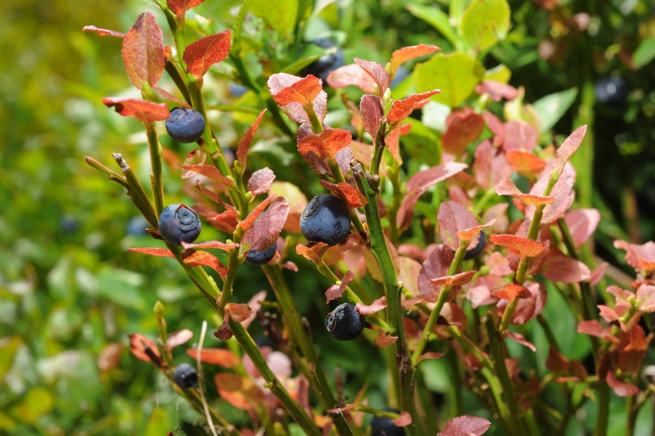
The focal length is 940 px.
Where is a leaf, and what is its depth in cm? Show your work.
Position in the image: (144, 51)
Opposite edges: (142, 87), (145, 12)
Size in the image = √((145 − 142)² + (87 − 12)²) = 75 px
True size ≈ 1.2 cm
Depth = focal length × true size ÷ size in the image = 940 × 1.2 ÷ 75 = 15.0 cm
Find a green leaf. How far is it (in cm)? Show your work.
Position in the image: (448, 76)
Opposite edges: (414, 79), (483, 75)
Size in the image = √((483 − 414)² + (79 − 75)²) = 69 px
True size ≈ 1.6 cm
Depth = focal length × true size ÷ size in the image = 940 × 1.6 ÷ 69 = 21.8 cm
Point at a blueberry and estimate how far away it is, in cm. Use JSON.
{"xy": [325, 219], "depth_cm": 14.7}
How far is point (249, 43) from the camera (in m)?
0.22
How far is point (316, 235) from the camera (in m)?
0.15
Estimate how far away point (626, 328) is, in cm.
17.4
